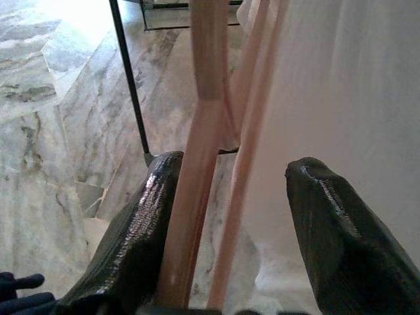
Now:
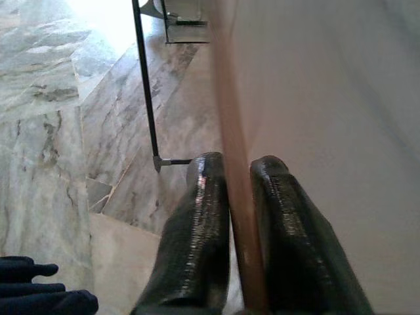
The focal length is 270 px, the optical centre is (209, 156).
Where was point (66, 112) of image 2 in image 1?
[45, 113]
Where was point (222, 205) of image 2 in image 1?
on the gripper
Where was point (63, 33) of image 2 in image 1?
[29, 24]
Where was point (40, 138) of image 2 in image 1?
[19, 143]
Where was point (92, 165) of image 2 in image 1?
[80, 168]
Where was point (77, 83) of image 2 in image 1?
[53, 80]
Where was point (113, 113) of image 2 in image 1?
[96, 110]
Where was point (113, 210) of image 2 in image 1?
[107, 213]
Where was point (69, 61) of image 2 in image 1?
[41, 55]
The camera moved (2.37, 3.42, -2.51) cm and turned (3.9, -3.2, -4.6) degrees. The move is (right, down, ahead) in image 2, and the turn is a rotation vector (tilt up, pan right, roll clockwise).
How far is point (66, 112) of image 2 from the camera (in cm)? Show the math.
Same point in image 1: (45, 113)
Lens distortion: small
Without the rotation = (45, 113) rotated by (-3.9, 3.2, 4.6) degrees = (69, 121)
Parallax in y = 121 − 112 = 9 px, too small to triangulate
Depth by eye ≈ 100.8 cm
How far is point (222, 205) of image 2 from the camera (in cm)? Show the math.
Same point in image 1: it moves with the camera, so can't triangulate
Depth by eye ≈ 7.0 cm
